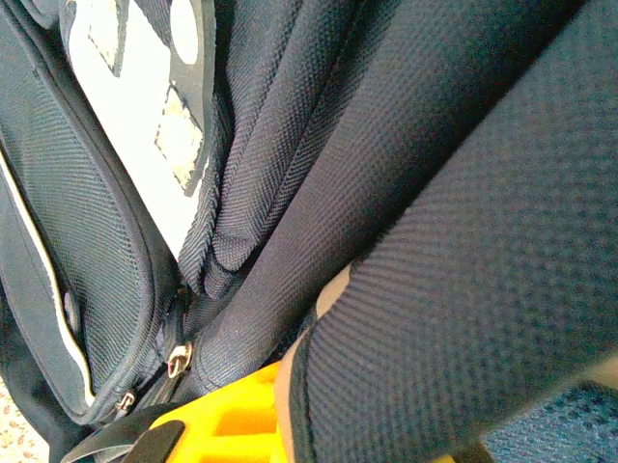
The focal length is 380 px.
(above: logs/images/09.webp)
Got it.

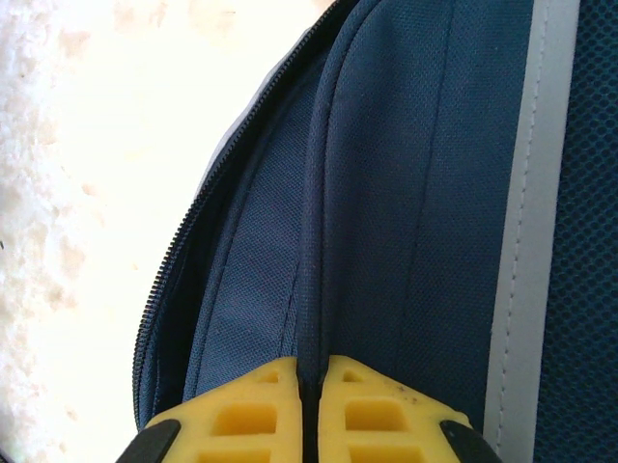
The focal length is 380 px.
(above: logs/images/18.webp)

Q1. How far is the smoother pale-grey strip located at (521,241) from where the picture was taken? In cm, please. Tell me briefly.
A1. It's roughly 9.5 cm from the lens.

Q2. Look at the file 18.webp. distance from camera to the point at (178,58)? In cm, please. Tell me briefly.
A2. Its depth is about 30.0 cm.

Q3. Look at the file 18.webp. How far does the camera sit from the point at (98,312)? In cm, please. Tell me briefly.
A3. Roughly 34.1 cm from the viewpoint.

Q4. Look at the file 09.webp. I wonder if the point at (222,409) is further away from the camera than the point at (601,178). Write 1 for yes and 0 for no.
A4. 1

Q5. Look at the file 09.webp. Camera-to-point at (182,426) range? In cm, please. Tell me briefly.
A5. Its depth is about 6.2 cm.

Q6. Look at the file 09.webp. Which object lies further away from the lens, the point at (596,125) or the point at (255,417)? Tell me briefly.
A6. The point at (255,417), I'd say.

